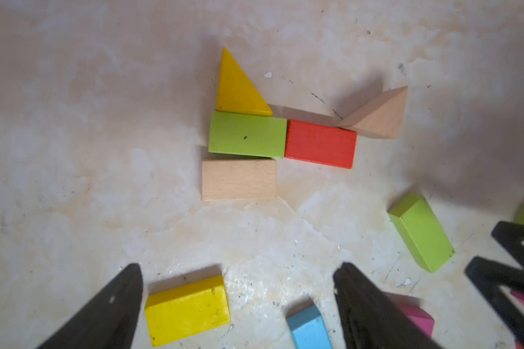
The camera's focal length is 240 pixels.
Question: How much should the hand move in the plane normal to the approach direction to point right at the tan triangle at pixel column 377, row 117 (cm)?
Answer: 10.7 cm to the right; 2.1 cm up

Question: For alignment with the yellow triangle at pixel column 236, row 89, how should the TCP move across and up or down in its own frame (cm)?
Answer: 0.1 cm to the left; 4.3 cm up

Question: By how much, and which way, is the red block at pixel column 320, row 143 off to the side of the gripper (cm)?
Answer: 6.7 cm to the right

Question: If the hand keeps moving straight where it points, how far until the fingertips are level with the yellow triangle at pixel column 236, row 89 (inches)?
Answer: approx. 4.1 in

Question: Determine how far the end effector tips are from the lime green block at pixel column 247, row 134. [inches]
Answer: approx. 4.2 in

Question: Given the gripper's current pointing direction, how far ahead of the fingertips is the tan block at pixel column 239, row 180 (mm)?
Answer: approx. 91 mm

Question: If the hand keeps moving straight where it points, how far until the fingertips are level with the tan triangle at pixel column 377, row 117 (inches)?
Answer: approx. 4.3 in

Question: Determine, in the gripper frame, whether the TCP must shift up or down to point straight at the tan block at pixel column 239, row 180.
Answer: down

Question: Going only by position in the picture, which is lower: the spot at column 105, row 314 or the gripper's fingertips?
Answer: the spot at column 105, row 314

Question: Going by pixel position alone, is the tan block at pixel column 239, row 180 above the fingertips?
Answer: yes

